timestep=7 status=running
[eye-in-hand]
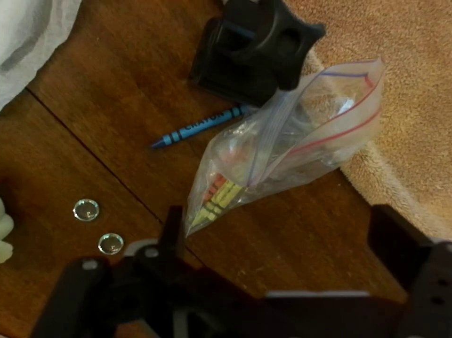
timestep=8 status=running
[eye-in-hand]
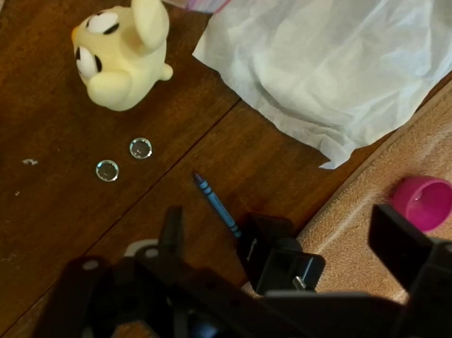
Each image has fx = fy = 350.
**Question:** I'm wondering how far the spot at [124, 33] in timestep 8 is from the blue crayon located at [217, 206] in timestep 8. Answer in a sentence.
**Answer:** The vector from the blue crayon located at [217, 206] in timestep 8 to the spot at [124, 33] in timestep 8 has a length of 18.8 centimeters.

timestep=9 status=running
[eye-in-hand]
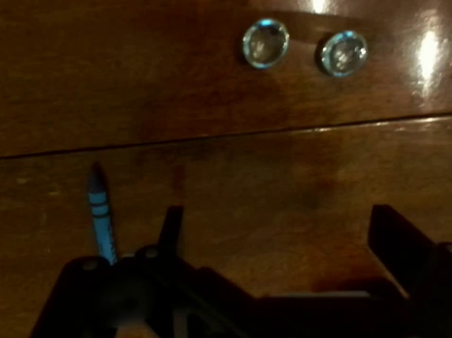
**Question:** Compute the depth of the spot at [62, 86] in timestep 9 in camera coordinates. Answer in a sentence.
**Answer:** The camera is separated from the spot at [62, 86] in timestep 9 by 14.2 centimeters.

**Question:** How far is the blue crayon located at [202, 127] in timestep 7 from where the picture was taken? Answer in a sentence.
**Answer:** The blue crayon located at [202, 127] in timestep 7 appears at a camera distance of 26.7 centimeters.

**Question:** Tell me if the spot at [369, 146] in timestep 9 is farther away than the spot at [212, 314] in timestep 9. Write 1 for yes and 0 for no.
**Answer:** 1

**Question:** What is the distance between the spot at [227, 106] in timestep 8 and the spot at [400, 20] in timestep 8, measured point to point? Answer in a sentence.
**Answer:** From the spot at [227, 106] in timestep 8 to the spot at [400, 20] in timestep 8 it is 15.8 centimeters.

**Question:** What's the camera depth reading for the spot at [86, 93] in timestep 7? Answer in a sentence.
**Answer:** The depth at the spot at [86, 93] in timestep 7 is 24.7 centimeters.

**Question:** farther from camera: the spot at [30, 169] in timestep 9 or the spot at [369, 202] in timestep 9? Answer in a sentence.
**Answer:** Of the spot at [30, 169] in timestep 9 and the spot at [369, 202] in timestep 9, the more distant from the viewpoint is the spot at [369, 202] in timestep 9.

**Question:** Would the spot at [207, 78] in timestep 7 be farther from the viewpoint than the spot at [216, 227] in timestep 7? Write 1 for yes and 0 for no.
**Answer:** 0

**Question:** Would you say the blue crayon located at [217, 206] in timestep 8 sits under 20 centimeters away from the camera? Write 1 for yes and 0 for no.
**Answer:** 0

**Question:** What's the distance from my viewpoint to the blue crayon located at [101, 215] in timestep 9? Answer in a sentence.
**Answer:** The blue crayon located at [101, 215] in timestep 9 has a depth from the camera of 16.6 centimeters.

